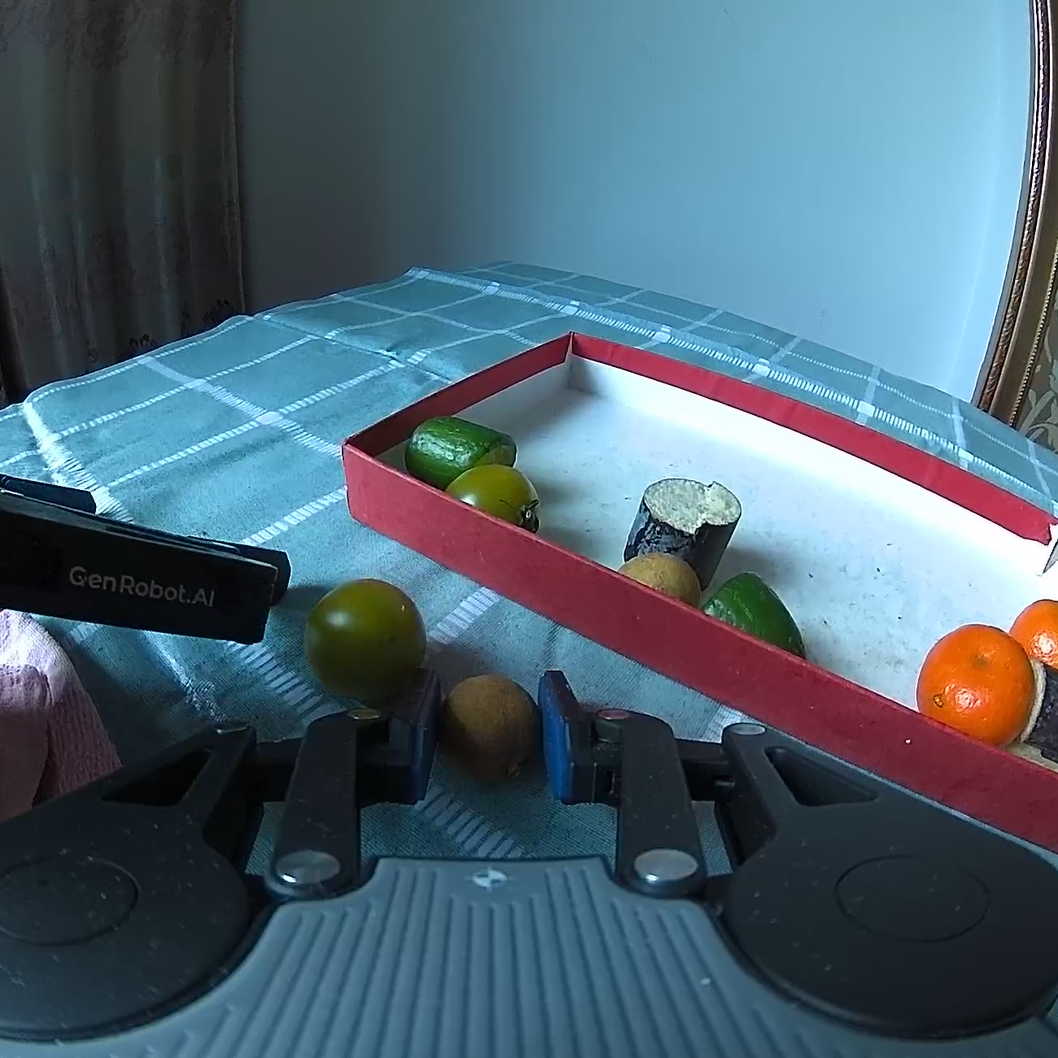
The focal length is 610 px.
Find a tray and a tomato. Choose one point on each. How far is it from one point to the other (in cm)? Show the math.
Tray: at (885, 545), depth: about 24.3 cm
Tomato: at (496, 490), depth: about 20.7 cm
Difference across the image: about 18.5 cm
Depth difference = 24.3 - 20.7 = 3.6 cm
Total distance = sqrt(difference across the image^2 + depth difference^2) = sqrt(18.5^2 + 3.6^2) = 18.8 cm
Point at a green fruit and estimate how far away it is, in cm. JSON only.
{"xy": [365, 633], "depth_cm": 14.0}
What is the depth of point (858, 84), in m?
0.508
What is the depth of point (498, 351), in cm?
41.3
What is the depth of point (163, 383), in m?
0.362
